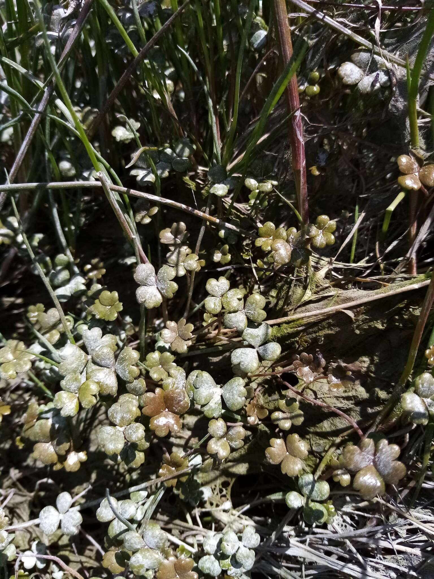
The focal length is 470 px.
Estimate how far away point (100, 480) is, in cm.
18.9
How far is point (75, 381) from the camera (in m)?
0.16
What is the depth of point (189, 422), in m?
0.19
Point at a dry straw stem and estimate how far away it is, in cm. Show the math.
Position in the image: (350, 304)
Edge pixels: (266, 322), (433, 277)
Apparent size = sqrt((433 - 266)**2 + (322 - 277)**2) = 173 px
Physical size ~ 6.0 cm
Distance = focal length * physical size / apparent size = 470 * 6.0 / 173 = 16.3 cm
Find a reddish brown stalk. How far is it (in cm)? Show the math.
Position in the image: (324, 406)
Edge pixels: (278, 379), (363, 435)
Apparent size = sqrt((363 - 278)**2 + (435 - 379)**2) = 102 px
Physical size ~ 3.4 cm
Distance = focal length * physical size / apparent size = 470 * 3.4 / 102 = 15.7 cm
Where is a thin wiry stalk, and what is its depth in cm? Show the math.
Position in the image: (43, 275)
Edge pixels: (10, 198), (73, 343)
Apparent size = sqrt((73 - 10)**2 + (343 - 198)**2) = 158 px
Physical size ~ 5.7 cm
Distance = focal length * physical size / apparent size = 470 * 5.7 / 158 = 17.0 cm
